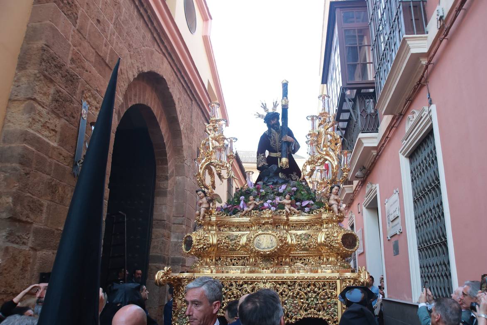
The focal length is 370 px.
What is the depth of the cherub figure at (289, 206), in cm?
384.2
